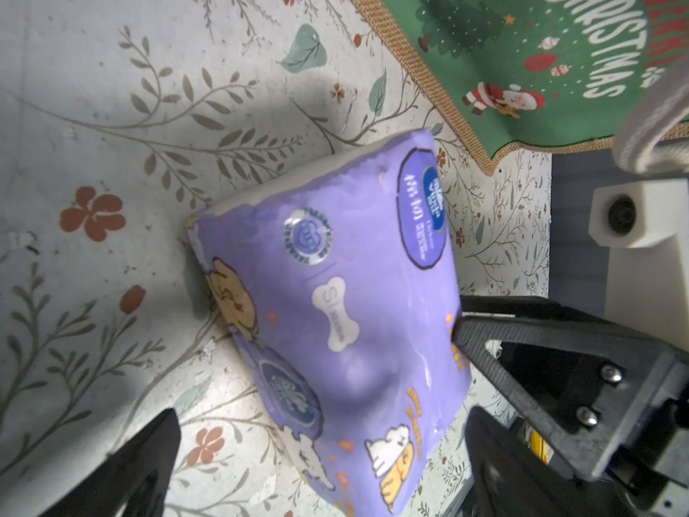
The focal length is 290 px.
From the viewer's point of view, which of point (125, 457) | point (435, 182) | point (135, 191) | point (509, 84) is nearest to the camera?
point (125, 457)

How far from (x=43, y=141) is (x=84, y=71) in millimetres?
25

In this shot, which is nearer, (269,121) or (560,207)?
(269,121)

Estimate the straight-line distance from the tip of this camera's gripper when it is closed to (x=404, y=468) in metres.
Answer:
0.044

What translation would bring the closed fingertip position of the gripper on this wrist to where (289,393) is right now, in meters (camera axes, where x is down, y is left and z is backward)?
(-0.006, 0.012, -0.005)

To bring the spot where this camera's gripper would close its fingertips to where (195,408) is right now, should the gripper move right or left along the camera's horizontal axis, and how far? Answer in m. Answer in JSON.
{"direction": "left", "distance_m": 0.054}

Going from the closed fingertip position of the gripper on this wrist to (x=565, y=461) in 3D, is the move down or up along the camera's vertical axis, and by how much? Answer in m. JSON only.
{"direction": "down", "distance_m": 0.034}

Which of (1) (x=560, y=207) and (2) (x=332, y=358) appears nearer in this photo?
(2) (x=332, y=358)

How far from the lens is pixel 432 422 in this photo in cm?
13.0

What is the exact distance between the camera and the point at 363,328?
98 millimetres

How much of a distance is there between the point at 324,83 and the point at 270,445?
17.9 centimetres

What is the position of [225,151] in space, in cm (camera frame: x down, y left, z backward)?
(-4.3, 5.1, -11.9)

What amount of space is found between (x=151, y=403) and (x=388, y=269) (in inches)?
3.93

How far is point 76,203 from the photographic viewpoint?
3.36 inches

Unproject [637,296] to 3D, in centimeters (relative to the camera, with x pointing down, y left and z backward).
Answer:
(1.9, -15.5, -16.7)

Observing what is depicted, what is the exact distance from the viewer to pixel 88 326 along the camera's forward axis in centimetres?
8.9

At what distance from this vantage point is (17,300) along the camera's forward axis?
0.077m

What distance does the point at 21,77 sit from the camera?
0.075 m

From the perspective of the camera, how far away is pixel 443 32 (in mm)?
208

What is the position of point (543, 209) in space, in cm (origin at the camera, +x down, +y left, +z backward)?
(-7.7, -32.5, -50.8)

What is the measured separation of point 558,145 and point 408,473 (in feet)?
0.957

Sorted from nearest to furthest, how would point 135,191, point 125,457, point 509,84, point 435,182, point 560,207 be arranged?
point 125,457 → point 135,191 → point 435,182 → point 509,84 → point 560,207

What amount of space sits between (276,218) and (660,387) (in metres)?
0.163

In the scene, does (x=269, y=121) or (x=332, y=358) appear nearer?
(x=332, y=358)

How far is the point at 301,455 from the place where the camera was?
11.3 cm

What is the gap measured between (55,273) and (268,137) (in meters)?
0.094

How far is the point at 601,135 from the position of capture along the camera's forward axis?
0.846ft
